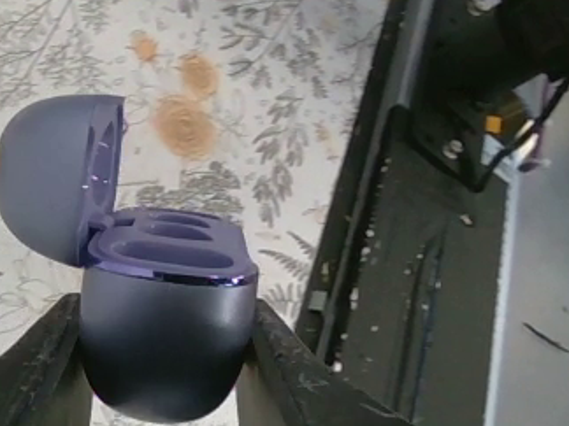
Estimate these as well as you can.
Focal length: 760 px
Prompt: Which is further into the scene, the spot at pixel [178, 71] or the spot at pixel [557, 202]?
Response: The spot at pixel [557, 202].

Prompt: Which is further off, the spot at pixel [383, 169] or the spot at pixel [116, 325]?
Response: The spot at pixel [383, 169].

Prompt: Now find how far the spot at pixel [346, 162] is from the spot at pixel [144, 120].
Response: 15.8 centimetres.

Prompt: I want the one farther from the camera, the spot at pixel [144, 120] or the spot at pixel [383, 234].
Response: The spot at pixel [383, 234].

